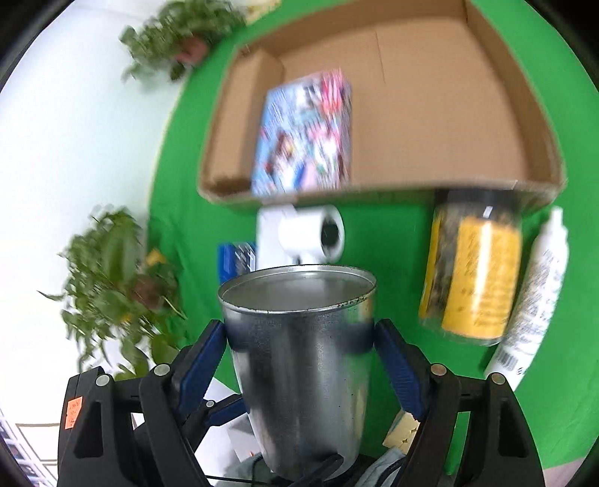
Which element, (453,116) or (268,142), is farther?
(268,142)

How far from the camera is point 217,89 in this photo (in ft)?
1.87

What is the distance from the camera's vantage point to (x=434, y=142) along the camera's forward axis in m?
0.22

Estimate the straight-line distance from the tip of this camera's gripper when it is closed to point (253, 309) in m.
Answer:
0.05

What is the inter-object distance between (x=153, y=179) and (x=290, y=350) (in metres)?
0.99

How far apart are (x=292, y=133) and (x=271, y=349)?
298 mm

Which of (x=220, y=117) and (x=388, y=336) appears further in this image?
(x=220, y=117)

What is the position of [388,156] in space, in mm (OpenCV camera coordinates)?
(111, -129, 255)

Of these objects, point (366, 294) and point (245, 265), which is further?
point (245, 265)

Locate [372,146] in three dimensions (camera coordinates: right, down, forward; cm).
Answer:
(9.4, -14.7, 26.6)

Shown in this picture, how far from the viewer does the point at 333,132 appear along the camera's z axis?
10.21 inches

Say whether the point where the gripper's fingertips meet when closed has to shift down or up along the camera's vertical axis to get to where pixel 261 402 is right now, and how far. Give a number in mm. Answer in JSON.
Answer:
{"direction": "down", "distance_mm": 32}

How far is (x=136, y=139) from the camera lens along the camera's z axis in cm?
71.0

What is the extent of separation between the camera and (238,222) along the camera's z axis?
1.410 feet

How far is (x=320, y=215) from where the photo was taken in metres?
0.26

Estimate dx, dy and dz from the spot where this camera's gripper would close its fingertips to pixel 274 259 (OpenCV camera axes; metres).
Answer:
(-0.036, -0.036, 0.197)

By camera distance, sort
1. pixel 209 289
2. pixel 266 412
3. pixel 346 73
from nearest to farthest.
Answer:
pixel 266 412 < pixel 346 73 < pixel 209 289

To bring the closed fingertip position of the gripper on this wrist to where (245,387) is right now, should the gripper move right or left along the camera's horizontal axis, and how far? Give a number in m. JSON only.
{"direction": "left", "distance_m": 0.028}

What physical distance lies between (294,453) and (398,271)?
23.2 centimetres

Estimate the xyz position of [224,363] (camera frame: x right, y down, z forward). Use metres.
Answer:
(-0.169, 0.236, 0.465)

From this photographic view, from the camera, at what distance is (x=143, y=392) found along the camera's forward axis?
0.06 m

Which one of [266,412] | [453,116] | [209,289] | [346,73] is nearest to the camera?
[266,412]

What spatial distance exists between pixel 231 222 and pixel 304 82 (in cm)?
29.4

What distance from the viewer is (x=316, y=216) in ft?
0.85

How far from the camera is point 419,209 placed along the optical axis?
0.25 metres

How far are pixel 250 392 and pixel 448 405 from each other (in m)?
0.09

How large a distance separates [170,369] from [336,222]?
25.2cm
